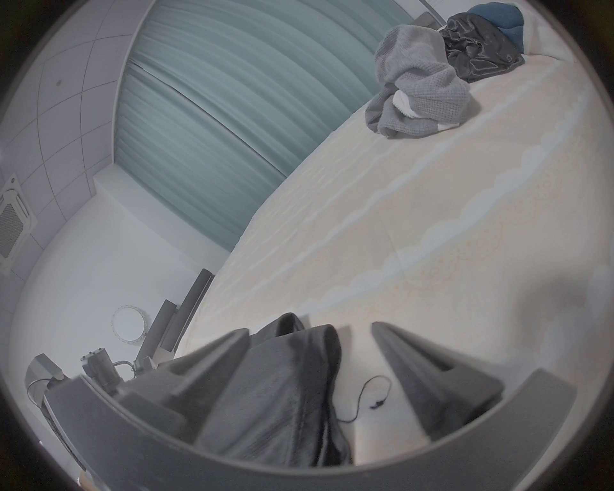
### depth check: the spot at pixel x=347, y=256 vs the spot at pixel x=268, y=125, which is farther
the spot at pixel x=268, y=125

### The spot at pixel x=240, y=278 — depth? No need to be exact.
374 millimeters

### Tell which is farther away: the spot at pixel x=186, y=307 or the spot at pixel x=414, y=151.
the spot at pixel x=186, y=307

### Next, the distance between the spot at pixel x=347, y=256 and the spot at pixel x=240, y=278. No need to be exact.
315 millimeters

### How much farther away does the spot at pixel x=320, y=269 sit than the spot at pixel x=359, y=270? No need to be exact.
37 millimeters

